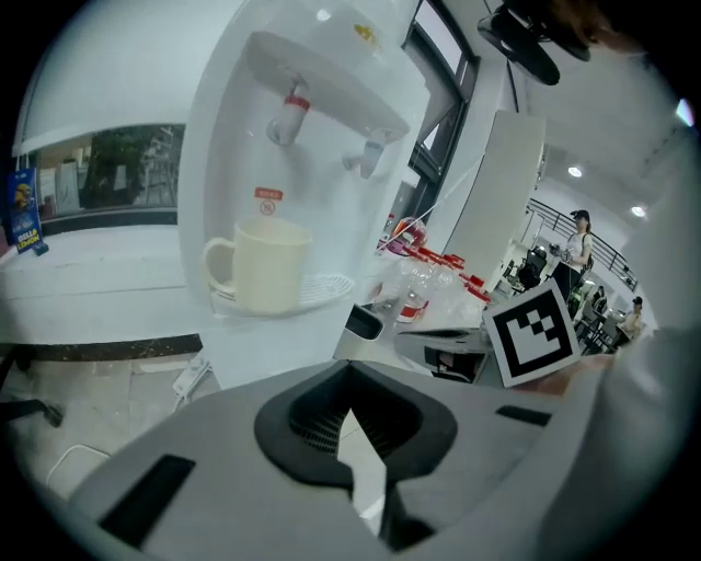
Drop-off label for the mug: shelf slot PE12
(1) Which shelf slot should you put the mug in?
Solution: The mug should go in shelf slot PE12.
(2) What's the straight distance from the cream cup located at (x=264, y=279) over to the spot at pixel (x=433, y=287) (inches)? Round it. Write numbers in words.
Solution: thirty-two inches
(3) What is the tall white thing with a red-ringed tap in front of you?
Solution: It is a water dispenser.
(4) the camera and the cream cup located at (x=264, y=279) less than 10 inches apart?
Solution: yep
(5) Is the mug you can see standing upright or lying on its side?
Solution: It is standing upright.
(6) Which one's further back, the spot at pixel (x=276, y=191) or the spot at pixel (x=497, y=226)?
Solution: the spot at pixel (x=497, y=226)
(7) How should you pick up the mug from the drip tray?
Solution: Grip its handle and keep it level.
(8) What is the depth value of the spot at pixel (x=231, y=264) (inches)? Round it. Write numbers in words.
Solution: six inches
